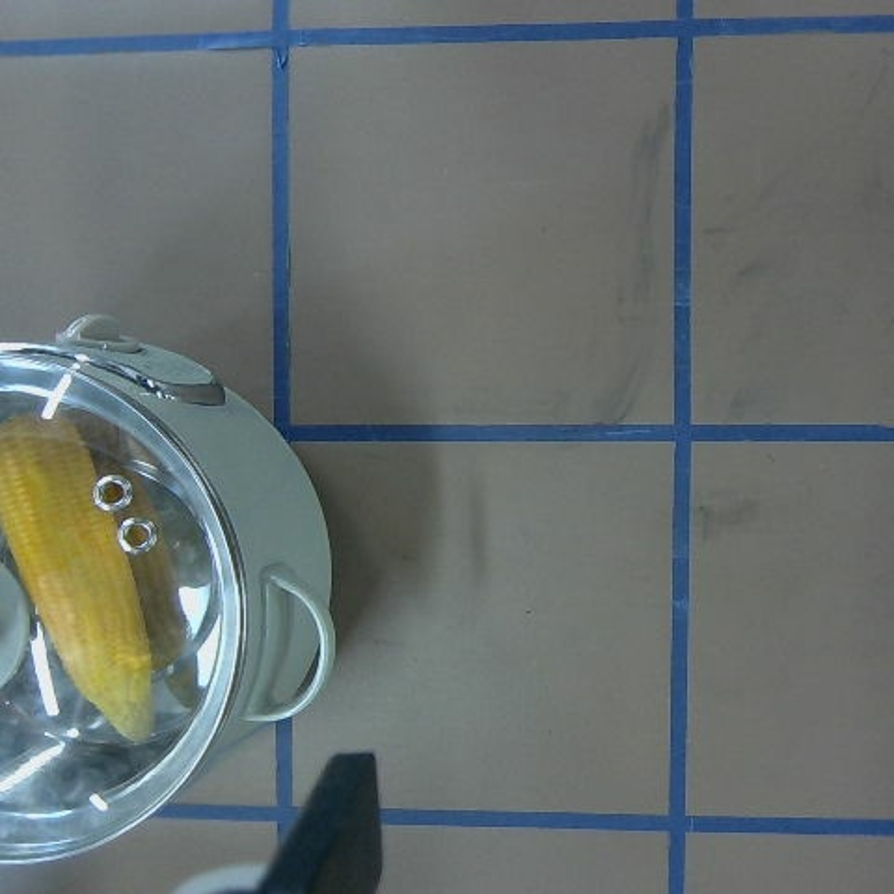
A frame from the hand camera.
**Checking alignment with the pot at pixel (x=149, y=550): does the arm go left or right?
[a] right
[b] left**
b

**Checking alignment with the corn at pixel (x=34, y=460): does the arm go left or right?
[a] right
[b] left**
b

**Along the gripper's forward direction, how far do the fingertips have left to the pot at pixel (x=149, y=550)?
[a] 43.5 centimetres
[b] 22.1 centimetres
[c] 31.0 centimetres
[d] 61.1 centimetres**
c

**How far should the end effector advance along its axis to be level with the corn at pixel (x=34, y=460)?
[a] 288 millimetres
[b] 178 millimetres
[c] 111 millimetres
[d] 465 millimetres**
a

